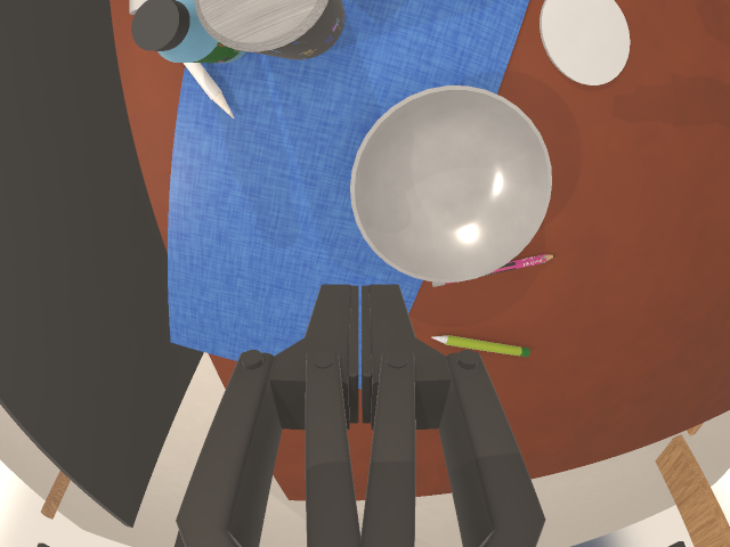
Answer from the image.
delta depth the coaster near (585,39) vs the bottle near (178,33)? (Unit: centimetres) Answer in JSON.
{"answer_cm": 8.1}
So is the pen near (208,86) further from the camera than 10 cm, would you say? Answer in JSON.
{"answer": true}
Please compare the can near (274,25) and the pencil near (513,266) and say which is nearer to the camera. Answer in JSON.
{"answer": "can"}
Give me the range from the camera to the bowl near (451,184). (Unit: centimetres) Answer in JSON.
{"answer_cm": 29.2}
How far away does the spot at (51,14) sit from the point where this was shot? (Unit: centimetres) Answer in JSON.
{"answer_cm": 37.7}
